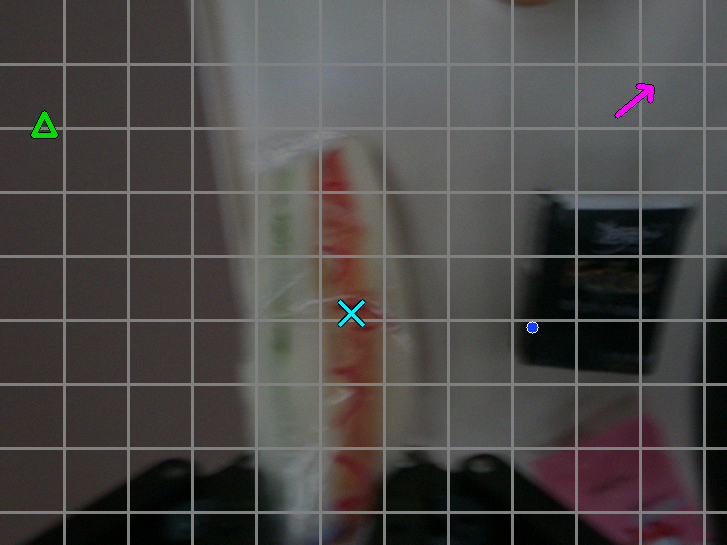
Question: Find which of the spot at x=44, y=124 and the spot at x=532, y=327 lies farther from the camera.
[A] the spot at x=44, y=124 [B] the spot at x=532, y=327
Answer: A

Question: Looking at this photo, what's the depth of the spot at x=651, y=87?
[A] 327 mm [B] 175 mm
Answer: B

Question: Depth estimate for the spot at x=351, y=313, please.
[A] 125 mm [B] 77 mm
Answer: A

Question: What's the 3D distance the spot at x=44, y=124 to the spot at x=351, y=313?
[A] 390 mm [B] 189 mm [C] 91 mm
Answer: B

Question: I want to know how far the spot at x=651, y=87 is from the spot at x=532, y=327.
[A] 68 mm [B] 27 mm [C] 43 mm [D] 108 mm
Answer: D

